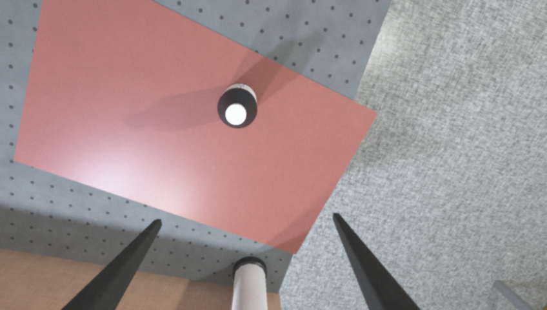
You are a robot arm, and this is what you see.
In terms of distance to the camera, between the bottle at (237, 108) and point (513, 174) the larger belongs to point (513, 174).
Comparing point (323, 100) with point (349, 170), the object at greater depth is point (349, 170).
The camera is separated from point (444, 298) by one hundred seventy-four centimetres.
